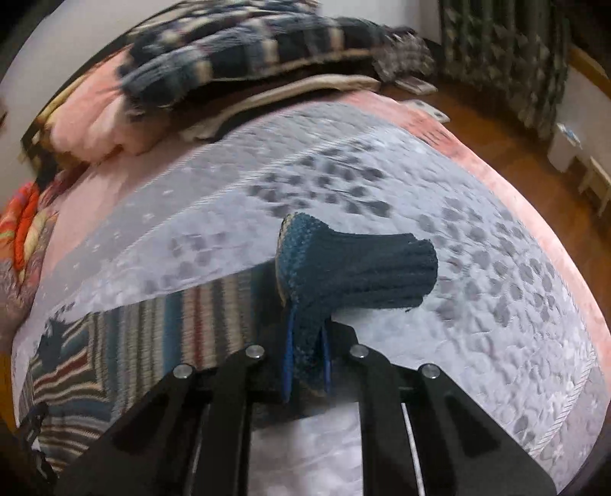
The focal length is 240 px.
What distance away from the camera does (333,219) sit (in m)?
0.238

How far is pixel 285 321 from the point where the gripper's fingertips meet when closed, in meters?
0.032

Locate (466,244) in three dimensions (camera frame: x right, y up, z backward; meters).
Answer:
(0.161, 0.006, -0.197)

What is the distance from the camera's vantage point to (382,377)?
6.4cm

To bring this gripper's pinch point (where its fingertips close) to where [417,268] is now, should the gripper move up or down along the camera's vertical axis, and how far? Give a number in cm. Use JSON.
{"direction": "up", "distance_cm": 2.6}

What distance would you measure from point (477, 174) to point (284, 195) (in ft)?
0.893

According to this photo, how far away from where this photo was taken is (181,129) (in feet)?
1.227

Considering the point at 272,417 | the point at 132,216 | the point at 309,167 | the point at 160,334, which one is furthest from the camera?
the point at 132,216

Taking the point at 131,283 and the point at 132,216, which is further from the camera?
the point at 132,216

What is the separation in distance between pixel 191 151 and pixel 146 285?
29.0cm

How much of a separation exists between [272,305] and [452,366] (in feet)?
0.524

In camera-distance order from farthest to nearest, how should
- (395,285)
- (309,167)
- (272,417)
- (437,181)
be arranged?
1. (309,167)
2. (437,181)
3. (272,417)
4. (395,285)

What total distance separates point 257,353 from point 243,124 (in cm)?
44.6

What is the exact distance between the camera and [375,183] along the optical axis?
256 millimetres

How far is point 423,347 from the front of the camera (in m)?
0.158

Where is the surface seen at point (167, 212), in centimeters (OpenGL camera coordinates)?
(-20.9, 5.7, -30.5)

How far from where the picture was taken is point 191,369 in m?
0.066

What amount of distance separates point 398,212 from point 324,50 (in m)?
0.406

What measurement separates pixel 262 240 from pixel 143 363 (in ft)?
0.610

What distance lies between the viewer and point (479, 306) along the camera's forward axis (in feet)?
0.534

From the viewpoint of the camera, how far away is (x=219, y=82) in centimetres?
33.2

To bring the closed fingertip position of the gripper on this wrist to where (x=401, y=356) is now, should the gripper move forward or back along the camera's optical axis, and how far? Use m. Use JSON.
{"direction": "forward", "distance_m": 0.029}

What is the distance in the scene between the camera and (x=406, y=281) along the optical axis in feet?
0.408

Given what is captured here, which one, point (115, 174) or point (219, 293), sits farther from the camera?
point (115, 174)

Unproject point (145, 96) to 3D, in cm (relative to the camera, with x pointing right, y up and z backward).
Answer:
(-27.6, 26.5, -26.4)

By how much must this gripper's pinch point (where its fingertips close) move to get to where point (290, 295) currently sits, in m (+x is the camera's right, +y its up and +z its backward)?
(-0.010, 0.013, 0.011)
